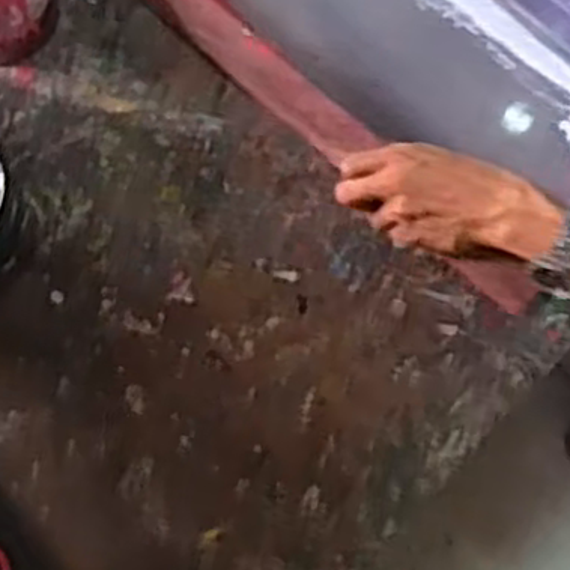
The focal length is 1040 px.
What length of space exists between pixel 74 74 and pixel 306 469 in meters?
0.41

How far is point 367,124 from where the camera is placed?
0.90 meters

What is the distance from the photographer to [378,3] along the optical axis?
0.92 meters

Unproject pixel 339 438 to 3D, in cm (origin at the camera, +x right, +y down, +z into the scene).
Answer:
(4.5, 12.7, 86.8)

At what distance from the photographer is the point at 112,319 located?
0.89 m

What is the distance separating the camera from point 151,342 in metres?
0.88

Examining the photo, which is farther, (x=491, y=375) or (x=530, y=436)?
(x=530, y=436)

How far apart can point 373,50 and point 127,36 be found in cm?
23.1

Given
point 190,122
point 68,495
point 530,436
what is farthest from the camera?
point 530,436

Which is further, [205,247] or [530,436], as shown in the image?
[530,436]

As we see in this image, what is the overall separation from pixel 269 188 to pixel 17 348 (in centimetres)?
25.9

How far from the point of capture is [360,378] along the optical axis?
2.901 feet

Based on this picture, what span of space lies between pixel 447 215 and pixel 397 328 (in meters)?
0.12

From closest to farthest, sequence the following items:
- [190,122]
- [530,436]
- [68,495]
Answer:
[68,495] → [190,122] → [530,436]

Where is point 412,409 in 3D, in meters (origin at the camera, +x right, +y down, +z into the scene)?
(0.107, 0.104, 0.878)

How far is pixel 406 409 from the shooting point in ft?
2.88

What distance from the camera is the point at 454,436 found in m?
0.87

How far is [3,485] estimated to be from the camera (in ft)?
2.76

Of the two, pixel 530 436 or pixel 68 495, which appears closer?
pixel 68 495

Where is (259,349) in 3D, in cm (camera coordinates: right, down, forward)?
(-2.2, 5.5, 88.4)

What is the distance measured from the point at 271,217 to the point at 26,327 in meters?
0.23

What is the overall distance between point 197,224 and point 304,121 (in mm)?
131

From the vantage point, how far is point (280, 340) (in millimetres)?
886
